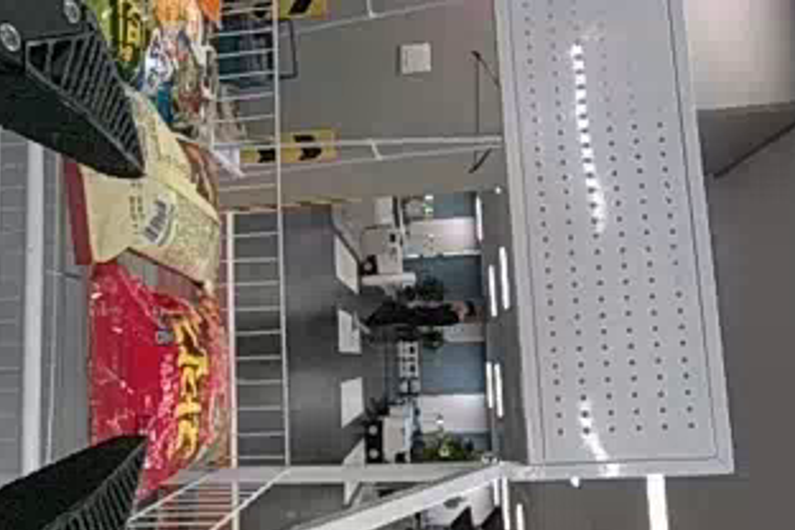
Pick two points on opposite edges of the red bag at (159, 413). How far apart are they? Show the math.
Real span: about 14.2 cm
Edge pixels: (159, 294), (159, 485)
Span in the image = 485 - 294 = 191 px
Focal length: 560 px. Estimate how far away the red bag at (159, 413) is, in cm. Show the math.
Depth = focal length * real span / span in the image = 560 * 14.2 / 191 = 41.6 cm
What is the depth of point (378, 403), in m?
10.42
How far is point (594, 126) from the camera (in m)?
0.58
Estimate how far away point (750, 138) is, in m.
2.34
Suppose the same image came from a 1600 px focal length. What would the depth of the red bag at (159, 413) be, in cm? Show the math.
Depth = focal length * real span / span in the image = 1600 * 14.2 / 191 = 119.0 cm
